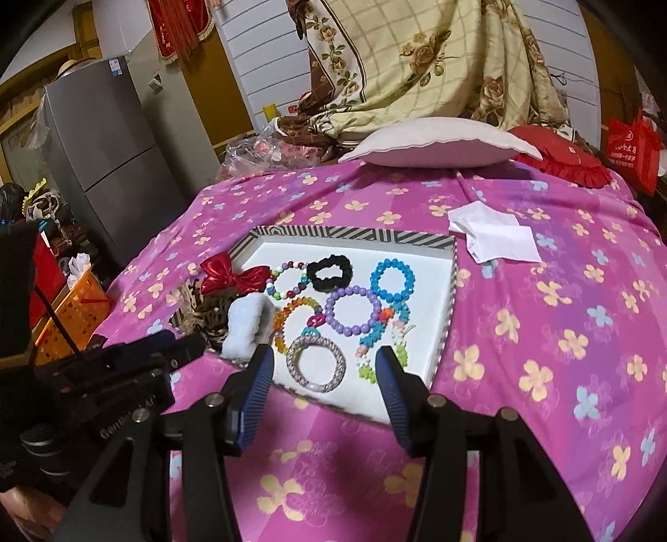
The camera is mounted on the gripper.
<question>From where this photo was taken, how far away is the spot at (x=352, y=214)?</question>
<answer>Around 44.2 centimetres.</answer>
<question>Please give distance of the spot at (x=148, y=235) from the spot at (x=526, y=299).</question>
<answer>About 154.7 centimetres apart.</answer>
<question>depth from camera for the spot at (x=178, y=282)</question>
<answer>Its depth is about 43.0 centimetres.</answer>
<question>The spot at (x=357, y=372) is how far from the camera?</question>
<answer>Estimated at 23.0 centimetres.</answer>
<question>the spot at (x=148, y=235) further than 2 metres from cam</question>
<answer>No.</answer>
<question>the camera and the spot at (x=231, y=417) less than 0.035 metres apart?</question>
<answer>No.</answer>
